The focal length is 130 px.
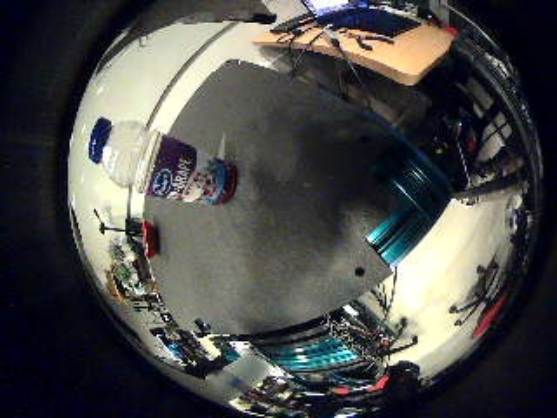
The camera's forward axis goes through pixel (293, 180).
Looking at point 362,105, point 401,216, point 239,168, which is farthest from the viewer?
point 362,105

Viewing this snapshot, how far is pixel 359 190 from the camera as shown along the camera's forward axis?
0.384 feet

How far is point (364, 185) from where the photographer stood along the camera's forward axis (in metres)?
0.116

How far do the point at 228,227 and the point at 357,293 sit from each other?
17.3cm

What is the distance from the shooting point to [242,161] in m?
0.182

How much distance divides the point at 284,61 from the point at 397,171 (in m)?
0.913

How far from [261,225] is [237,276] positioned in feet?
0.280

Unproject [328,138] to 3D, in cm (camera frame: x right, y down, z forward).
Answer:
(3.0, -4.4, 14.1)

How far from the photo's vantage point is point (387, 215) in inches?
4.08

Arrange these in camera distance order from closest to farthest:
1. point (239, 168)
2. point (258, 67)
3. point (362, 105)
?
point (239, 168), point (258, 67), point (362, 105)

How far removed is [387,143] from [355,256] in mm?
112

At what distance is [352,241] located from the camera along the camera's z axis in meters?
0.110

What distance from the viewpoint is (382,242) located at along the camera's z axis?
0.346ft

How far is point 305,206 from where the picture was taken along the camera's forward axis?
0.436 ft

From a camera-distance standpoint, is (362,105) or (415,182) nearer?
(415,182)

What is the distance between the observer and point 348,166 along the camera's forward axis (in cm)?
12.6

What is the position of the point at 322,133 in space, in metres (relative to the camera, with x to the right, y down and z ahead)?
(0.025, -0.051, 0.144)

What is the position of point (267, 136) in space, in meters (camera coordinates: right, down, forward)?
(-0.046, -0.058, 0.175)

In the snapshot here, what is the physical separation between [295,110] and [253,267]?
20.8 cm

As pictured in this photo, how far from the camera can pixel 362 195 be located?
11.5 cm

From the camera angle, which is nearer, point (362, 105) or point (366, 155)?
point (366, 155)

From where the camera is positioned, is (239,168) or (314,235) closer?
(314,235)

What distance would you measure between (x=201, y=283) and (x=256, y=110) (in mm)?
325
